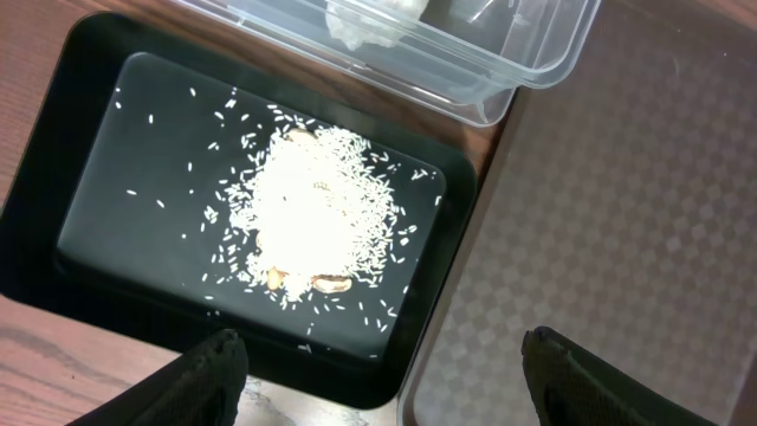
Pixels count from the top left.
how much to nudge the hand left or right for the white tissue near (373, 18)
(in meters) left 0.004
What distance along the pointing axis separates the jaws from the white tissue near (373, 18) (meters)? Just the number. 0.145
I'd like the distance from the camera to the shallow black tray near (71, 202). (in meters) Just the number. 0.268
sideways offset the shallow black tray near (71, 202) vs gripper
(in meters) left 0.219
